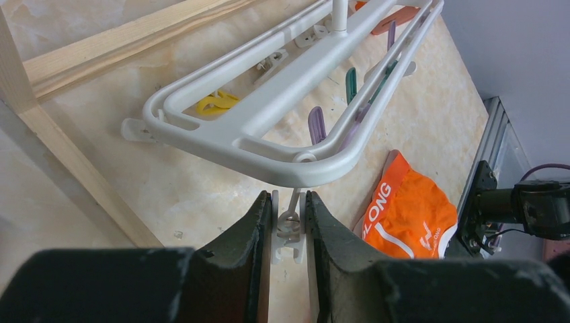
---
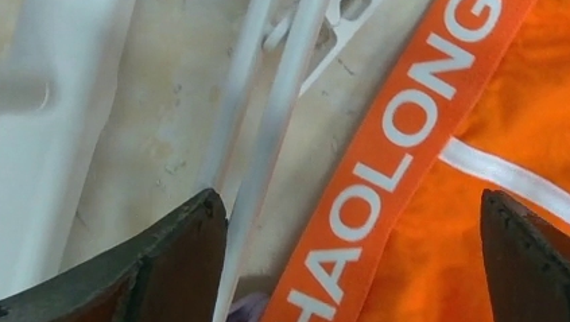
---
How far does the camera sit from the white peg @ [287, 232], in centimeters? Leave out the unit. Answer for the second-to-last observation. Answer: 13.3
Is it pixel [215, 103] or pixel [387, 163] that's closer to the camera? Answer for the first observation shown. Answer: pixel [215, 103]
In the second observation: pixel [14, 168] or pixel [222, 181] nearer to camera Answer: pixel [14, 168]
